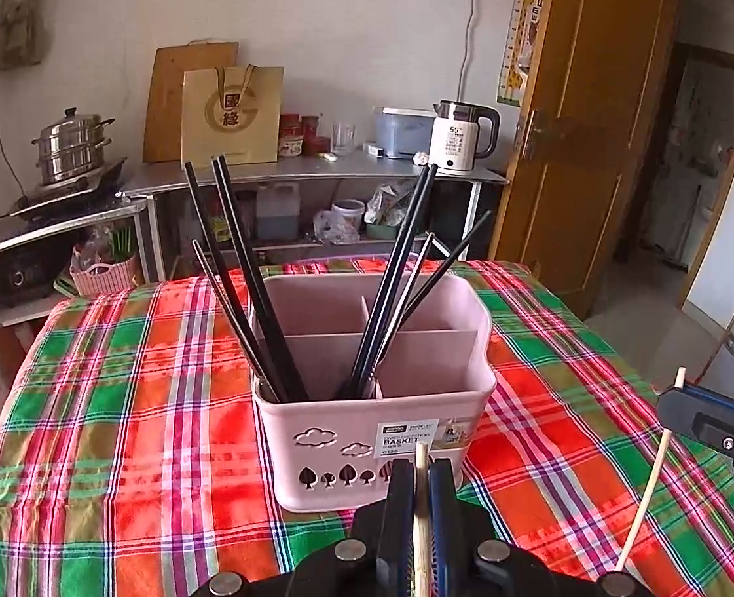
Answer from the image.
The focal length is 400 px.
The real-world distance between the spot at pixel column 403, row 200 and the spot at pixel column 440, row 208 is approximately 152 mm.
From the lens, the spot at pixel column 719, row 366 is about 741 mm away.
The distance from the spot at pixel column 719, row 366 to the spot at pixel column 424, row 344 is 1004 mm.
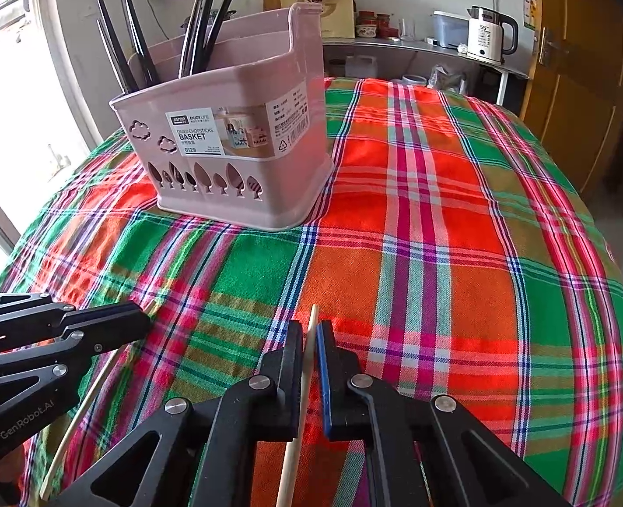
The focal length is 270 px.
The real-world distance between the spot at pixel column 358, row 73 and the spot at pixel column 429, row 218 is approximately 1290 mm.
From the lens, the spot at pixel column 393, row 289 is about 141 mm away.
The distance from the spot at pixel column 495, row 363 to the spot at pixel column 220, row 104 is 194 mm.
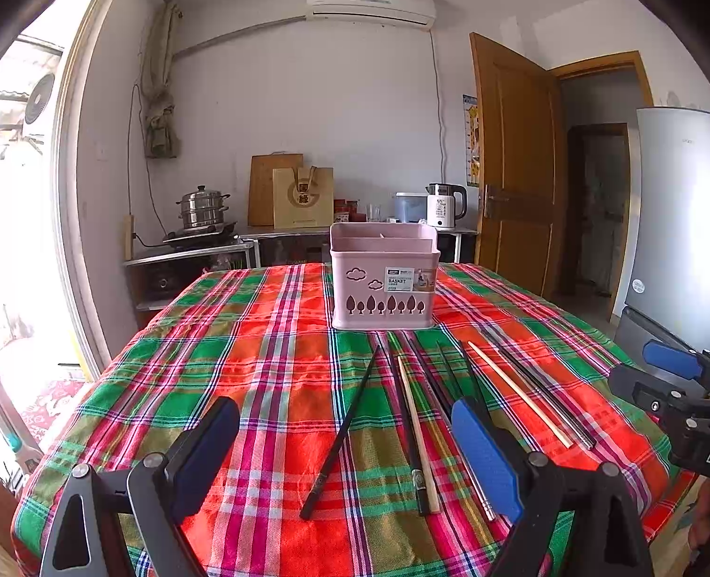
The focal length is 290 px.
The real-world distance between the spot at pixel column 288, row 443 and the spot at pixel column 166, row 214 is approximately 1845 mm.
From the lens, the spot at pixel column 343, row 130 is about 1588 mm away.
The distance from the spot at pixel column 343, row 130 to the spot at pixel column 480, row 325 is 1584 mm.
